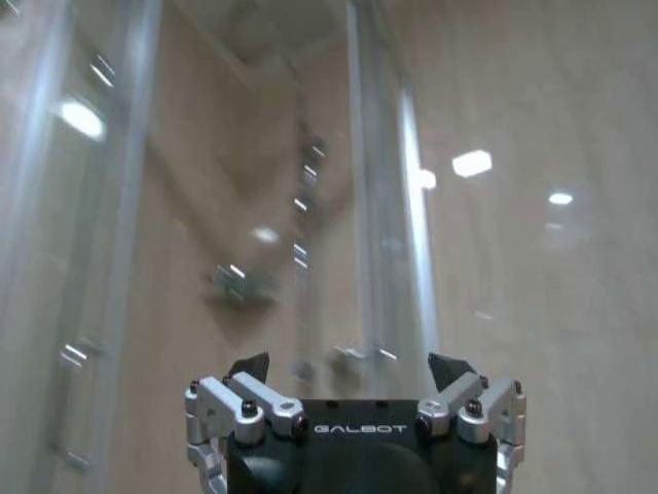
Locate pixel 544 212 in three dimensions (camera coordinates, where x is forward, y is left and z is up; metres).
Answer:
(0.965, -0.613, 0.079)

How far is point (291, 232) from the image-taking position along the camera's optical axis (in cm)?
133.0

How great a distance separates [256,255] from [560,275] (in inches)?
41.44

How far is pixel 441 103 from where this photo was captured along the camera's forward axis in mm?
1183

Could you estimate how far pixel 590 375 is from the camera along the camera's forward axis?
0.84 metres

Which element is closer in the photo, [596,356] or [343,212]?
[596,356]

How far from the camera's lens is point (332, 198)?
1.29 m

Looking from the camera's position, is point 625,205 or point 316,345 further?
point 316,345

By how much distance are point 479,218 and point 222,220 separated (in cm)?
97.2

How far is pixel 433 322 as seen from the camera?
101.3 centimetres

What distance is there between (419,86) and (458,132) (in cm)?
21.0

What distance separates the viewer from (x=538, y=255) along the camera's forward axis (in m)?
0.95

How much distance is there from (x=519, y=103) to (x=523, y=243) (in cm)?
35.0

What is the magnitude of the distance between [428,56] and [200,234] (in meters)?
1.00

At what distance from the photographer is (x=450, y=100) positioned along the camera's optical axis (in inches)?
46.07

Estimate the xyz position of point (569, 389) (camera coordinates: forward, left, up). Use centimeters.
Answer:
(84.9, -60.5, -27.1)

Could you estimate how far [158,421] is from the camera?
1.04m

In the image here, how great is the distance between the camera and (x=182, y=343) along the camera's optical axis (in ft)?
3.74

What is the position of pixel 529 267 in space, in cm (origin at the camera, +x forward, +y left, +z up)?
(95.1, -56.3, -3.9)

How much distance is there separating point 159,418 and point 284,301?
1.631 ft

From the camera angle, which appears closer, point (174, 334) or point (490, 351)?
point (490, 351)
